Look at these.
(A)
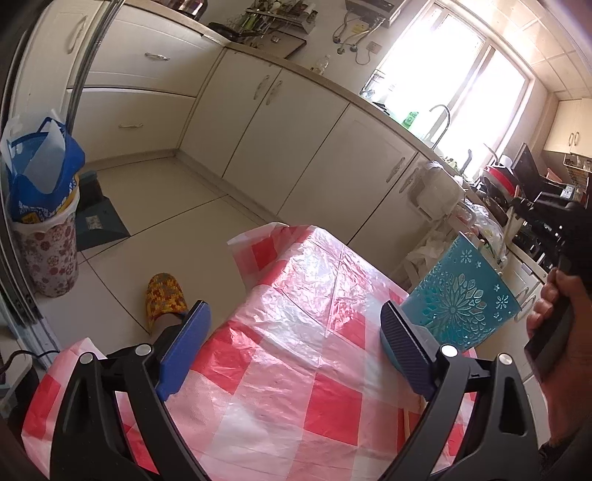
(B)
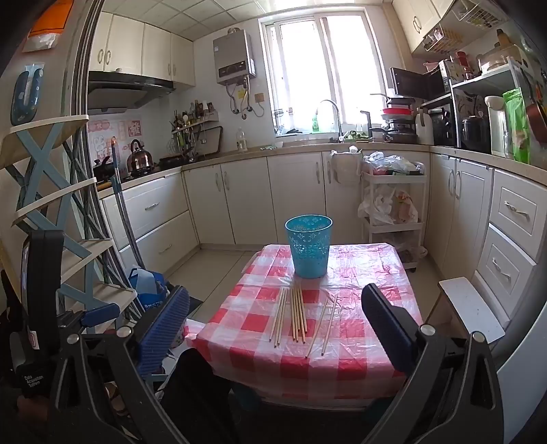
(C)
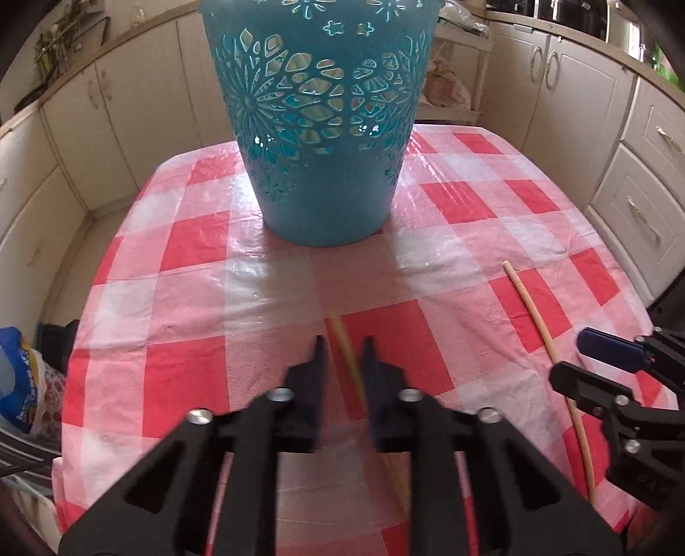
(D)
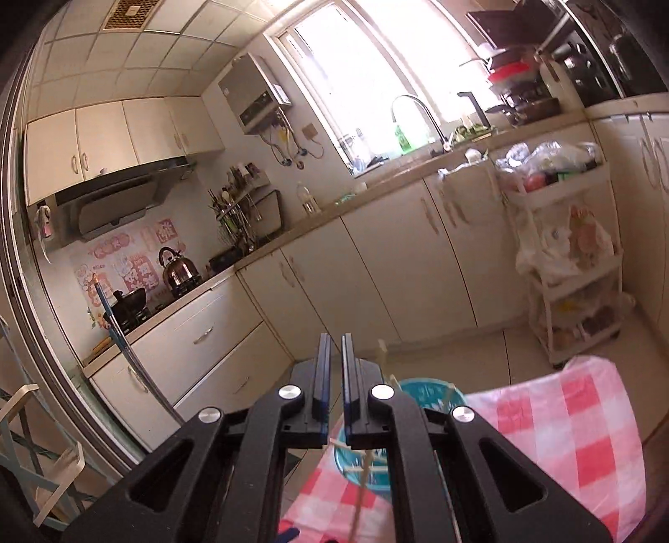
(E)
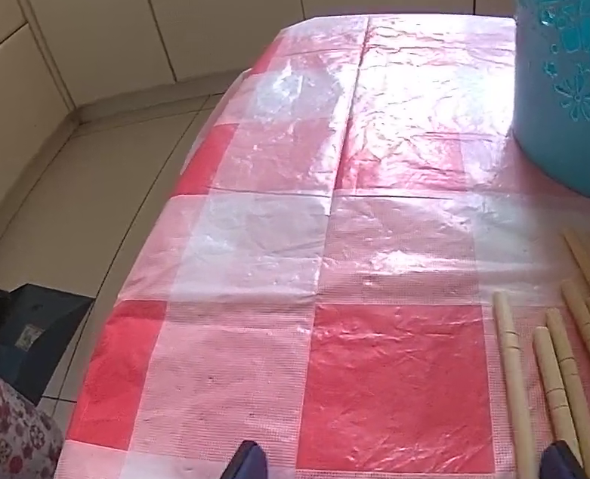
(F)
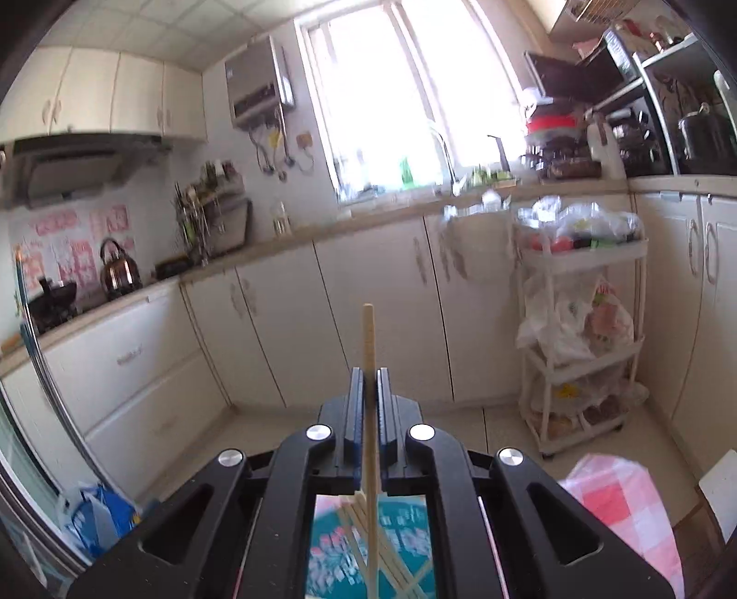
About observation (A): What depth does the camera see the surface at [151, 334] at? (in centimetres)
43.6
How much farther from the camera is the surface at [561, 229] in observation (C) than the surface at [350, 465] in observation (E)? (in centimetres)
7.7
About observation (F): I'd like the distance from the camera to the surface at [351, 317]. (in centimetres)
97.2
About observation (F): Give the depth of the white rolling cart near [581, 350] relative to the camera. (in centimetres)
56.2
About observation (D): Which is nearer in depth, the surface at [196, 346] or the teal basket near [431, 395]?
teal basket near [431, 395]
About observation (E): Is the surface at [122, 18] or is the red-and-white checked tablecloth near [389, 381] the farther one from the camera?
surface at [122, 18]
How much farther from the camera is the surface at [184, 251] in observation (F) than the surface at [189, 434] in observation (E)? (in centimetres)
136.9
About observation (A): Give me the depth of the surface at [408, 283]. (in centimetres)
85.1
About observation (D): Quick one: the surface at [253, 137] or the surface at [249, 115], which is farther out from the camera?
surface at [253, 137]
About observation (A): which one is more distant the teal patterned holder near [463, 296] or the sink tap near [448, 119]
sink tap
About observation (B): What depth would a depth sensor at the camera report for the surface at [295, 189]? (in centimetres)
140.0
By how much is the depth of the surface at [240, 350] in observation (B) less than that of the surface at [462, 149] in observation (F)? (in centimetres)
83.7
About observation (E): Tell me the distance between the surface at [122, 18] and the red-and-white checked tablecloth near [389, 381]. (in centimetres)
120.2
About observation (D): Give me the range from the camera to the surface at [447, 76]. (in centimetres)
101.4
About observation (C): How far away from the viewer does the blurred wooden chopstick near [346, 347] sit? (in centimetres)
13.1
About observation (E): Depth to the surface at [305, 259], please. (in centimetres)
16.9
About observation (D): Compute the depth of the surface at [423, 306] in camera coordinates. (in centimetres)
105.2
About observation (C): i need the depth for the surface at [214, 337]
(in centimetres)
13.1
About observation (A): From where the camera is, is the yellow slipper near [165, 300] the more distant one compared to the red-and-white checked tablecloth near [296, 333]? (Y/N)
Y
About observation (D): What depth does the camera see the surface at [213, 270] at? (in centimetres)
163.1
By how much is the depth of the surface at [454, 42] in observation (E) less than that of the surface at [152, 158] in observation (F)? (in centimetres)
81.5
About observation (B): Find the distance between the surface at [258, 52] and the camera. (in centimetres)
148.3
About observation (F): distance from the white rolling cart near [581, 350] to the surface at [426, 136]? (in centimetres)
120.0
